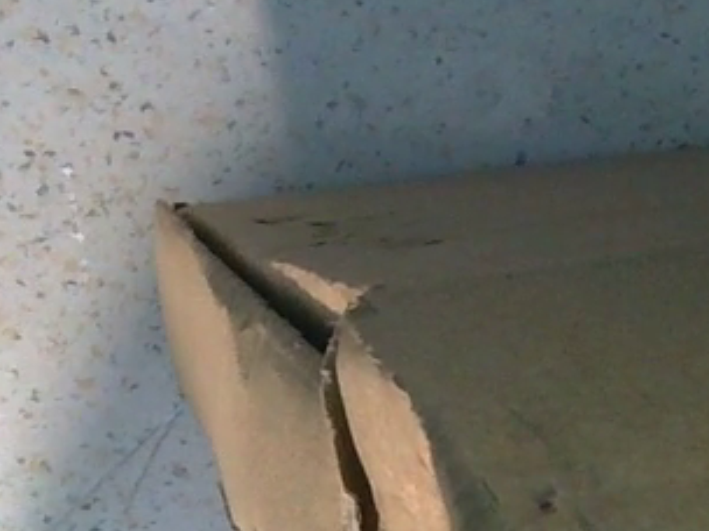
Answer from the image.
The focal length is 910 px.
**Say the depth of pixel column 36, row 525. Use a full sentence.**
Pixel column 36, row 525 has a depth from the camera of 11.1 inches.

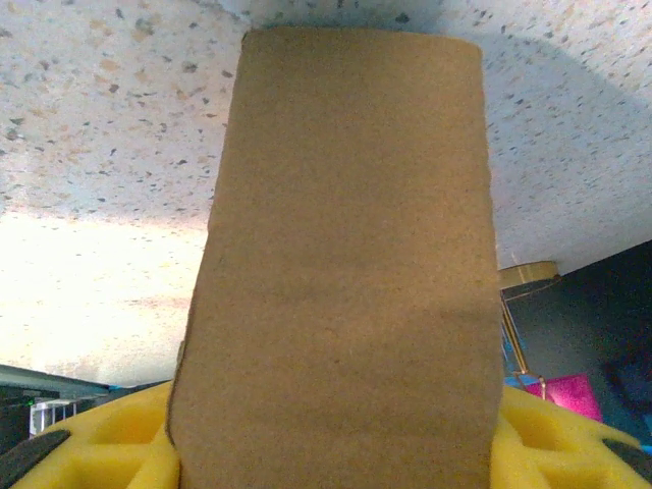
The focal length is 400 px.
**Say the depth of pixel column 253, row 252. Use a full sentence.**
Pixel column 253, row 252 has a depth from the camera of 2.7 inches.

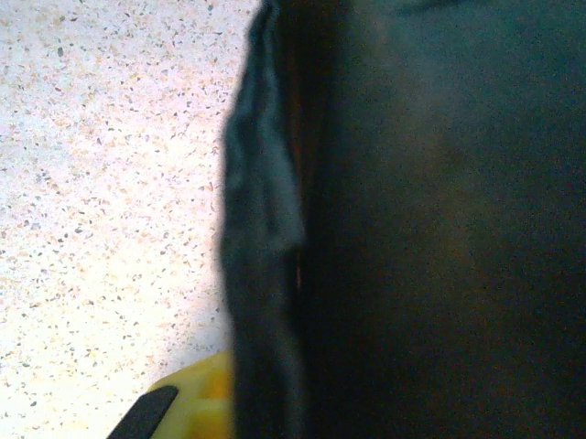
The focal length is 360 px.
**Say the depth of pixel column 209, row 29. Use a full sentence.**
Pixel column 209, row 29 has a depth from the camera of 8.9 inches.

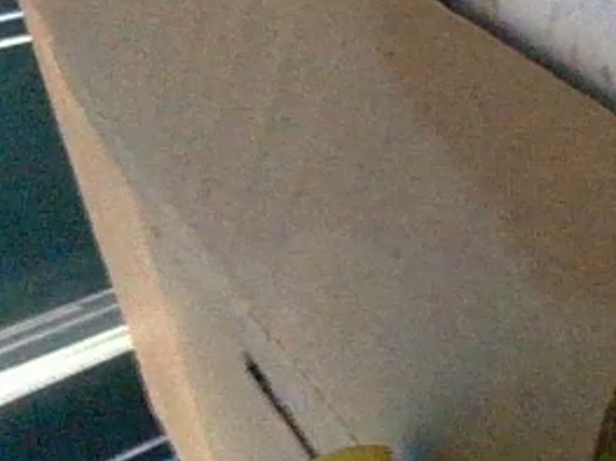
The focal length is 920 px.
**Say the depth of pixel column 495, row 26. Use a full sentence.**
Pixel column 495, row 26 has a depth from the camera of 3.7 inches.

